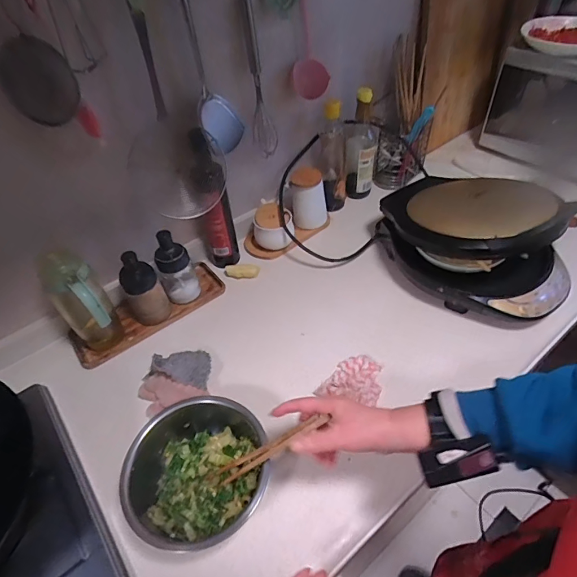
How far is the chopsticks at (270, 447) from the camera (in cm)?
49.4
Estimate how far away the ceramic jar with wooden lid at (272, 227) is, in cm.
85.4
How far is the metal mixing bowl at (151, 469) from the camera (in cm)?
53.6
